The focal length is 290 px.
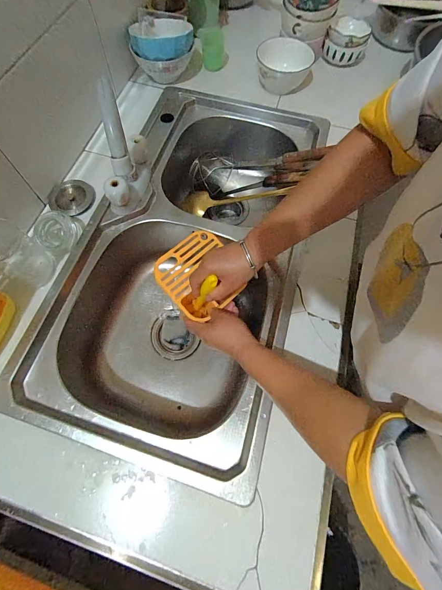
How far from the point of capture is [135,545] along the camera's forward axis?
39.8 centimetres

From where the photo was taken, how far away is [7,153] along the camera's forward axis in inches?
22.54

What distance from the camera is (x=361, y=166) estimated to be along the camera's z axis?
0.335 metres

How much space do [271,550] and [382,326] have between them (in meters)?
0.346

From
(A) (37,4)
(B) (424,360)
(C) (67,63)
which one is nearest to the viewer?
(B) (424,360)

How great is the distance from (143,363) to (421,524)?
20.37 inches

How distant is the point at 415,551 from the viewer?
0.237 m

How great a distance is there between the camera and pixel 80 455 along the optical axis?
421 millimetres

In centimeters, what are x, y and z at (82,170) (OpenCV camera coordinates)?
(-30.4, -27.5, 60.5)

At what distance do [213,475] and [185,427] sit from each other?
15.9 centimetres

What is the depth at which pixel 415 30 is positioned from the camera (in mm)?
705

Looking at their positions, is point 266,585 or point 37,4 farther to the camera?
point 37,4

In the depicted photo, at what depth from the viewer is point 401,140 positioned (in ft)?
0.938

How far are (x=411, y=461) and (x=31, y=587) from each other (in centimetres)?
45.4

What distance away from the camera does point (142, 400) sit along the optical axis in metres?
0.603

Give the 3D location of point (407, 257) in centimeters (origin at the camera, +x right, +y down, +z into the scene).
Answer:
(15.2, -3.3, 24.7)

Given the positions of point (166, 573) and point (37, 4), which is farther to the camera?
point (37, 4)

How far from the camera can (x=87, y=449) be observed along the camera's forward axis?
0.424 metres

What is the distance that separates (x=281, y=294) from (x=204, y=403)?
27.6cm

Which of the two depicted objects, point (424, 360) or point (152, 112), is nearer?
point (424, 360)

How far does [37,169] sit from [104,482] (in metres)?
0.650

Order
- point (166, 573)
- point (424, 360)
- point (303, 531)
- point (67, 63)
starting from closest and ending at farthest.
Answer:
point (424, 360)
point (166, 573)
point (303, 531)
point (67, 63)

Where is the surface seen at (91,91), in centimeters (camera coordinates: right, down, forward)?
(-30.8, -48.6, 64.5)
